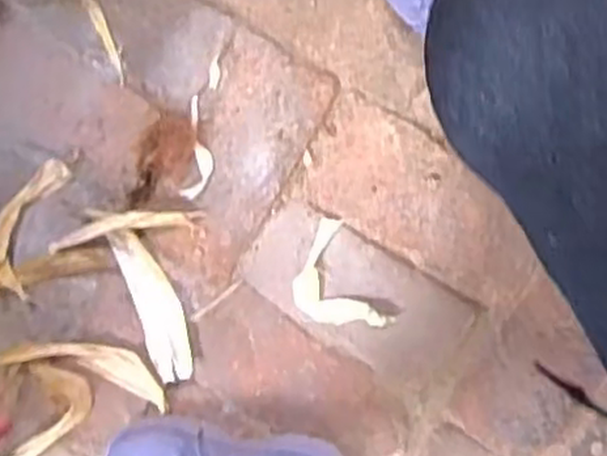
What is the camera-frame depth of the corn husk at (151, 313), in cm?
83.0
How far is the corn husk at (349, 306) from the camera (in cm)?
80.6
